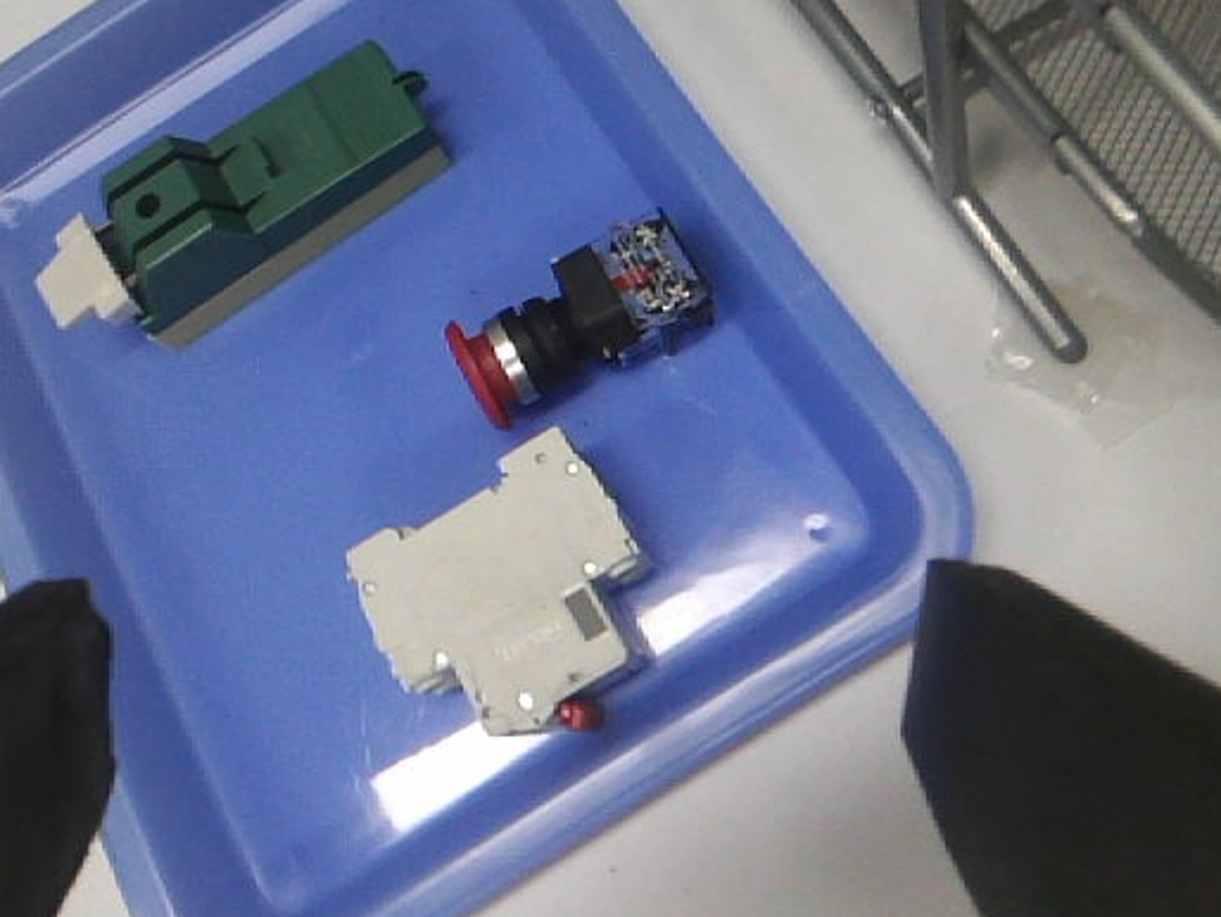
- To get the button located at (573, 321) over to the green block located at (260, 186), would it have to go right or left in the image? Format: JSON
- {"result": "left"}
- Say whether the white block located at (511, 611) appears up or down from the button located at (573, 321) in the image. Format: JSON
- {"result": "down"}
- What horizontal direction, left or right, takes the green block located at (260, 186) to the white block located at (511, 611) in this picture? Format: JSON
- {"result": "right"}
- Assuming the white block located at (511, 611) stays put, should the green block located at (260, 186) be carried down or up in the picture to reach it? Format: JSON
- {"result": "down"}
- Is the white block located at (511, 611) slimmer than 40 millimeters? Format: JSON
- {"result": false}
